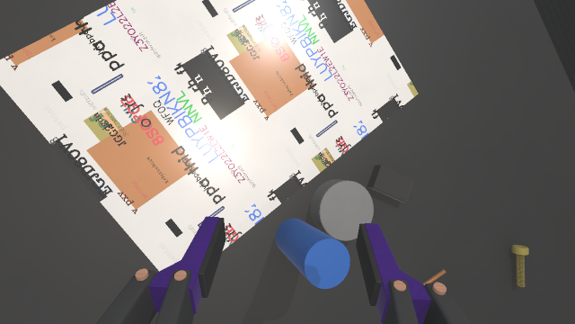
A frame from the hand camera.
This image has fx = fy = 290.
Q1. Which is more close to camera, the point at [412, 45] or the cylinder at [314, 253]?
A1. Going with the cylinder at [314, 253].

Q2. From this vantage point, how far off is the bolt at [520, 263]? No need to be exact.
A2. The depth is 34 cm.

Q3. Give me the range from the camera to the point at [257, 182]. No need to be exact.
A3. Close to 26 cm.

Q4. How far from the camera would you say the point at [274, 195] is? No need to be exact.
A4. That's 26 cm.

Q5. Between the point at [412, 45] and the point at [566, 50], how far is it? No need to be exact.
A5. approx 176 cm

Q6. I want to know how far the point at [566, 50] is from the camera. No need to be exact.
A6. Its depth is about 146 cm.

